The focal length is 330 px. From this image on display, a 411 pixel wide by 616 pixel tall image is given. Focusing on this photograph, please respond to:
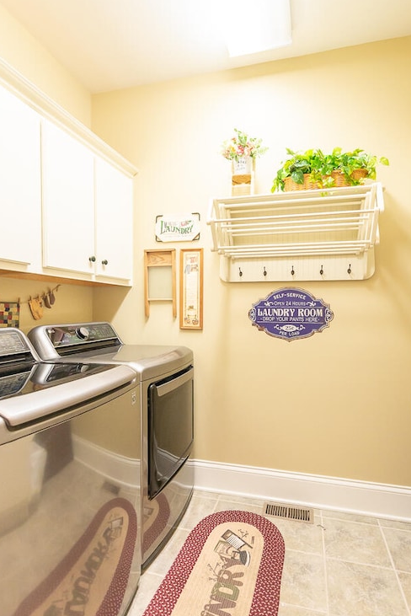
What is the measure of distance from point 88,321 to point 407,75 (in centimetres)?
248

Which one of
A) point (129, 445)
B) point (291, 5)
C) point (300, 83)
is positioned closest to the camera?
point (129, 445)

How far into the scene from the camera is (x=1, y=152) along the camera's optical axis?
4.49ft

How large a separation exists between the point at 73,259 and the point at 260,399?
1.36m

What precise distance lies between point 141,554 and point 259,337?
127 centimetres

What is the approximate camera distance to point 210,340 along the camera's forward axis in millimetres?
2185

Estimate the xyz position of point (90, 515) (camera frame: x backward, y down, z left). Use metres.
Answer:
(-1.06, 0.67, 0.37)

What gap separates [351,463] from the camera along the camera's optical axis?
1.92m

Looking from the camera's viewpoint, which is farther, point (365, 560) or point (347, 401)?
point (347, 401)

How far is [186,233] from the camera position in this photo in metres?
2.22

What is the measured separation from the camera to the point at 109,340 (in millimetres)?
2167

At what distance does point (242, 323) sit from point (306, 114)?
51.9 inches

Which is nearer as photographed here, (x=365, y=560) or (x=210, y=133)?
(x=365, y=560)

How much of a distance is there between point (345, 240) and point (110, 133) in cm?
177

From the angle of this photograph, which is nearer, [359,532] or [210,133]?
[359,532]

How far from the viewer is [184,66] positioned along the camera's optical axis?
2155mm

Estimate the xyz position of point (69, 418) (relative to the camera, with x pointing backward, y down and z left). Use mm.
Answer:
(-975, 324, 396)

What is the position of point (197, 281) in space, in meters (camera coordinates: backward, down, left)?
(-2.20, -0.17, 0.05)

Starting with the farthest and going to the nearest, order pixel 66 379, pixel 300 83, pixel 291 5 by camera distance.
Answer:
pixel 300 83 > pixel 291 5 > pixel 66 379

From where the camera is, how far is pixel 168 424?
5.66 ft

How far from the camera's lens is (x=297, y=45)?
6.42 feet

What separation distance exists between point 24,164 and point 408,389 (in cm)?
224

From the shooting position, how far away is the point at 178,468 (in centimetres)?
185
